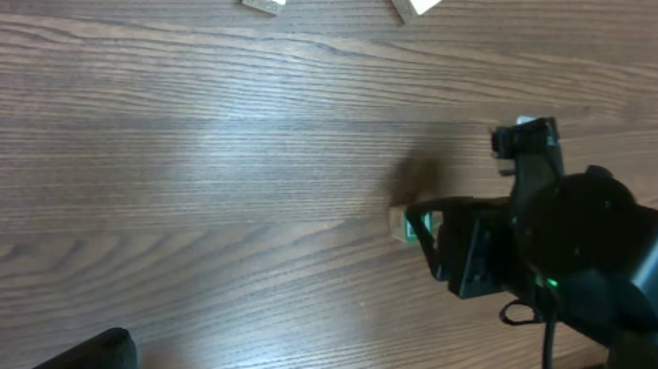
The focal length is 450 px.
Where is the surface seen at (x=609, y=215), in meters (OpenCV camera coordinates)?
(0.130, 0.014, 0.196)

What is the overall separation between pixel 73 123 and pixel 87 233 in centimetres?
8.3

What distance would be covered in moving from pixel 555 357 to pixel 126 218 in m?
0.480

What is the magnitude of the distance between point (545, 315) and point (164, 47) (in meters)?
0.335

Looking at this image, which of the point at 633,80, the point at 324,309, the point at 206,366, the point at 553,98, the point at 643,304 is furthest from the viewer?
the point at 633,80

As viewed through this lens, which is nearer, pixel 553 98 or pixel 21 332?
pixel 21 332

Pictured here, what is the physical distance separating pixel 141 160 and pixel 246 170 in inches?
3.15

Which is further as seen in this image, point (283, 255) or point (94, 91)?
point (283, 255)

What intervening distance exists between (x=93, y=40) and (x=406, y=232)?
296 mm

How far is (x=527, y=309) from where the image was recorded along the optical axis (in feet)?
1.586

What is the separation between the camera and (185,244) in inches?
14.68

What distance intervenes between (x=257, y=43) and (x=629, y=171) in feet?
1.507

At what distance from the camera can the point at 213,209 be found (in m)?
0.377

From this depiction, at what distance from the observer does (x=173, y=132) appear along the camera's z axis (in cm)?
36.5

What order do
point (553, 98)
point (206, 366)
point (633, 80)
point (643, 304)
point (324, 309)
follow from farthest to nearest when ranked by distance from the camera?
point (633, 80)
point (553, 98)
point (324, 309)
point (206, 366)
point (643, 304)

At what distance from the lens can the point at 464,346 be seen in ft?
1.512

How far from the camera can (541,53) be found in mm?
466

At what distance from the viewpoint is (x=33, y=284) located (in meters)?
0.344

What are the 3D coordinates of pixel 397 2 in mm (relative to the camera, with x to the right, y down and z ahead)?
(63, -164, 402)

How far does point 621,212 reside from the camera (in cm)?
19.3

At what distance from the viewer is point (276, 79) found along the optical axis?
385 millimetres

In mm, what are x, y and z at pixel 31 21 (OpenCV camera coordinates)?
(-208, -115, 333)
